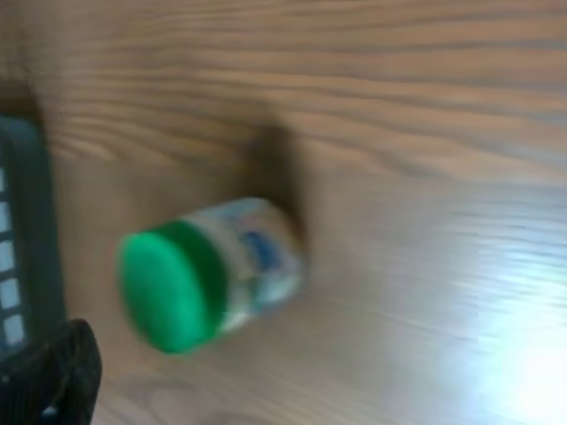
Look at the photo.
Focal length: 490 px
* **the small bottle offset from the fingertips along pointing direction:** 12 centimeters
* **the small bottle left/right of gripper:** left
